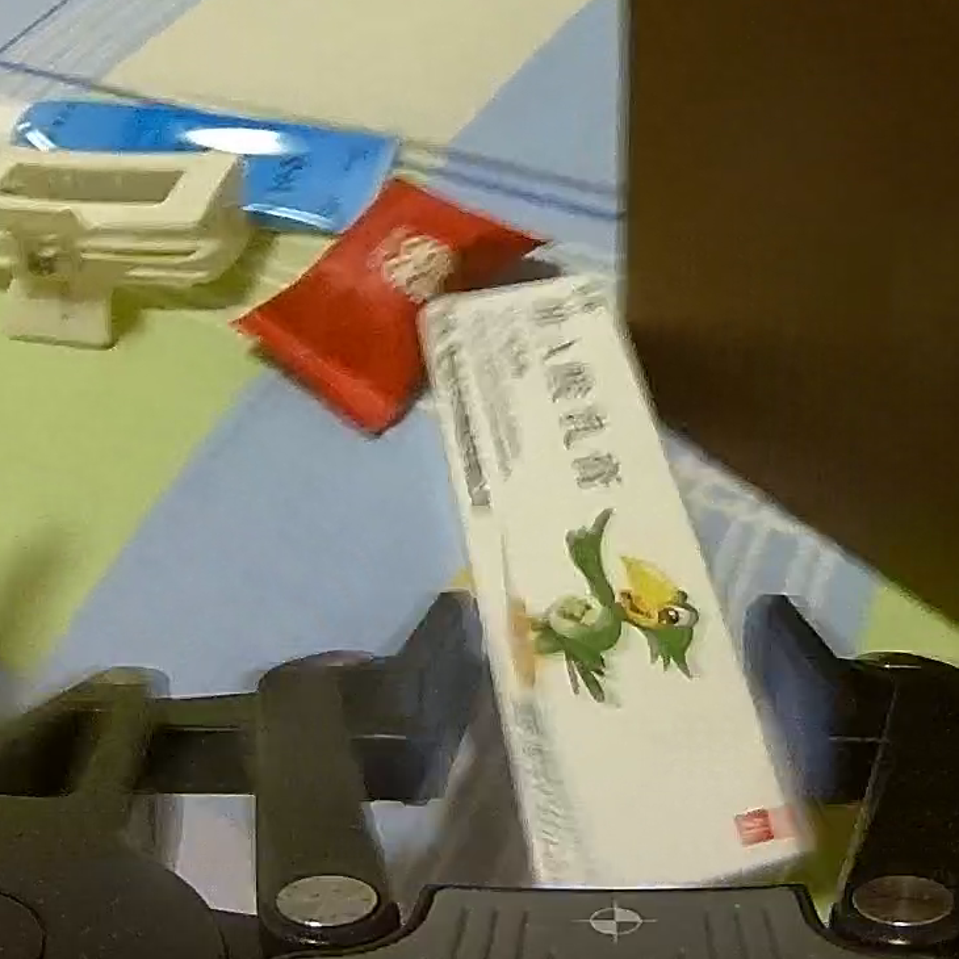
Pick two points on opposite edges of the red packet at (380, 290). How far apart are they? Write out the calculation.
True span: about 5.5 cm
Edges: (305, 386), (450, 202)
Span in the image = sqrt((450 - 305)^2 + (386 - 202)^2) = 234 px
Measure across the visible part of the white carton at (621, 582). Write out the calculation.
True span: about 3.2 cm
Edges: (481, 613), (704, 565)
Span in the image = sqrt((704 - 481)^2 + (613 - 565)^2) = 228 px
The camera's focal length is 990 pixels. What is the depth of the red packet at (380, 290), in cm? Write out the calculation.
Distance = focal length * true span / span in the image = 990 * 5.5 / 234 = 23.3 cm
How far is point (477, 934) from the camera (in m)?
0.055
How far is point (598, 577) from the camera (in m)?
0.136
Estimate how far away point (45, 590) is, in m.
0.180
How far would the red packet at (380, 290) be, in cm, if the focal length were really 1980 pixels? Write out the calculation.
Distance = focal length * true span / span in the image = 1980 * 5.5 / 234 = 46.5 cm
